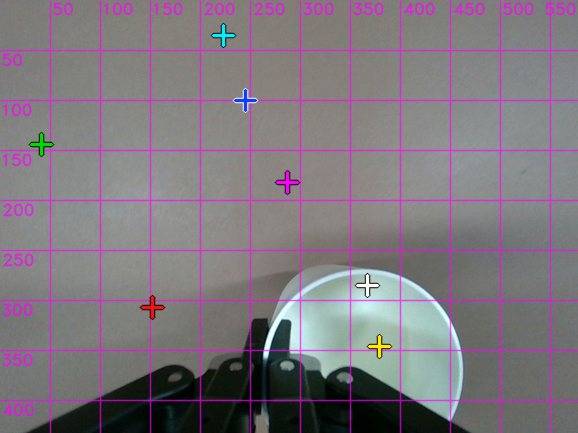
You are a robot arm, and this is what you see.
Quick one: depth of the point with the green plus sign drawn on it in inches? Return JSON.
{"estimate_in": 9.2}

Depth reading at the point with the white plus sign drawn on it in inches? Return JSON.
{"estimate_in": 8.1}

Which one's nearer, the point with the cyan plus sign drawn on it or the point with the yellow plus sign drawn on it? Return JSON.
{"estimate": "point with the yellow plus sign drawn on it"}

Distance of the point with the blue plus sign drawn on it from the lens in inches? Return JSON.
{"estimate_in": 9.3}

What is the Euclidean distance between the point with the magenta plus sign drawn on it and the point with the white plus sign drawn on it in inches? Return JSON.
{"estimate_in": 3.3}

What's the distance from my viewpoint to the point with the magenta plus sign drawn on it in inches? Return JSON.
{"estimate_in": 9.3}

